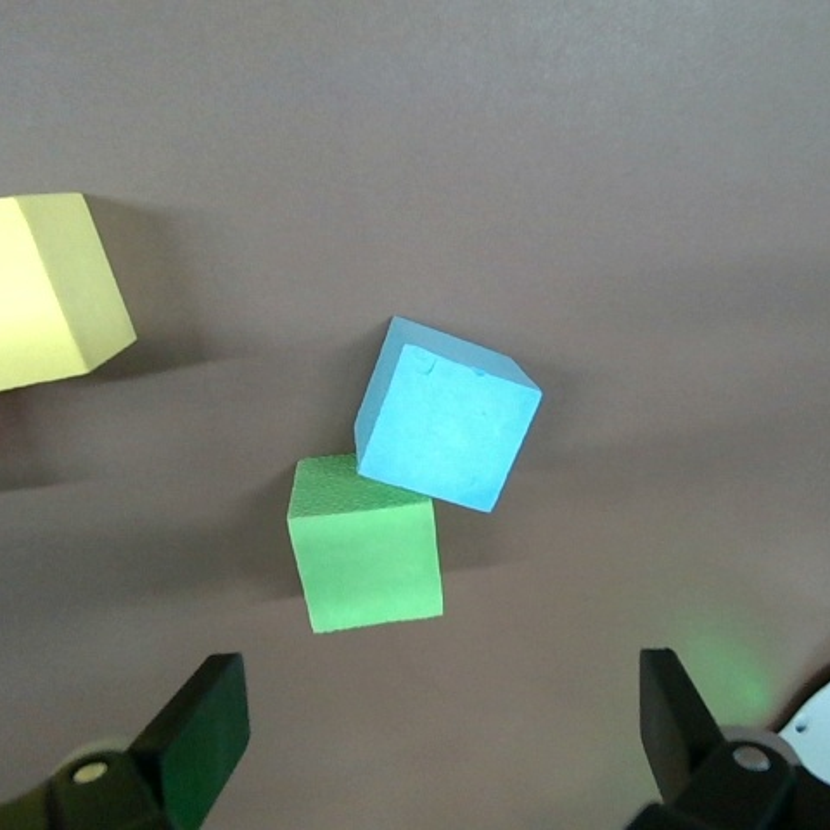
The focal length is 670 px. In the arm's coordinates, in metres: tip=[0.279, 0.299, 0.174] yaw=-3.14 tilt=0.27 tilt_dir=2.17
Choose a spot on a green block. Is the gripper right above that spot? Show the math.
Green block: at (363, 535)
Spot straight below the gripper: (413, 467)
Error right in the image ≈ -0.022 m
Error up in the image ≈ -0.028 m
Image right, in the arm's axes = (cos(yaw), sin(yaw)) = (cos(-3.14), sin(-3.14)) = (-1.000, -0.002)
Image up, in the arm's axes = (-sin(yaw), cos(yaw)) = (0.002, -1.000)
Move = error right · image right + error up · image up = -0.022 · (-1.000, -0.002) + (-0.028) · (0.002, -1.000) = (0.022, 0.028) m
New position = tip + move = (0.279, 0.299) + (0.022, 0.028) = (0.301, 0.327) m
Distance to move = √(0.022² + 0.028²) = 0.036 m
Lined up (within 0.02 m)? 0.036 ≥ 0.02, so no
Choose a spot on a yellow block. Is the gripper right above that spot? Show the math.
Yellow block: at (28, 310)
Spot straight below the gripper: (413, 467)
Error right in the image ≈ -0.131 m
Error up in the image ≈ 0.070 m
Image right, in the arm's axes = (cos(yaw), sin(yaw)) = (cos(-3.14), sin(-3.14)) = (-1.000, -0.002)
Image up, in the arm's axes = (-sin(yaw), cos(yaw)) = (0.002, -1.000)
Move = error right · image right + error up · image up = -0.131 · (-1.000, -0.002) + 0.070 · (0.002, -1.000) = (0.131, -0.070) m
New position = tip + move = (0.279, 0.299) + (0.131, -0.070) = (0.410, 0.229) m
Distance to move = √(0.131² + (-0.070)²) = 0.149 m
Lined up (within 0.02 m)? 0.149 ≥ 0.02, so no
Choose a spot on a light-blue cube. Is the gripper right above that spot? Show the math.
Light-blue cube: at (446, 407)
Spot straight below the gripper: (413, 467)
Error right in the image ≈ 0.015 m
Error up in the image ≈ 0.025 m
Image right, in the arm's axes = (cos(yaw), sin(yaw)) = (cos(-3.14), sin(-3.14)) = (-1.000, -0.002)
Image up, in the arm's axes = (-sin(yaw), cos(yaw)) = (0.002, -1.000)
Move = error right · image right + error up · image up = 0.015 · (-1.000, -0.002) + 0.025 · (0.002, -1.000) = (-0.015, -0.025) m
New position = tip + move = (0.279, 0.299) + (-0.015, -0.025) = (0.264, 0.274) m
Distance to move = √((-0.015)² + (-0.025)²) = 0.029 m
Lined up (within 0.02 m)? 0.029 ≥ 0.02, so no
